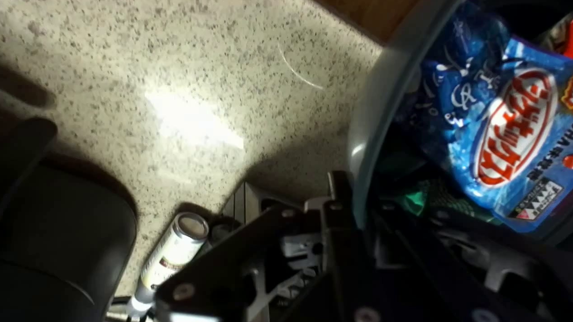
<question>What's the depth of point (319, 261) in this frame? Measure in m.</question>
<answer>0.124 m.</answer>
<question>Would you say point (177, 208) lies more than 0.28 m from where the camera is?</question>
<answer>Yes.</answer>
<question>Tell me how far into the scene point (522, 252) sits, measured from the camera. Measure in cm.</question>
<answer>10.1 cm.</answer>
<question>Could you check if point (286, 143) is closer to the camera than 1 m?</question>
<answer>Yes.</answer>
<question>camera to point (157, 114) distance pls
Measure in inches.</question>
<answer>15.7 in.</answer>
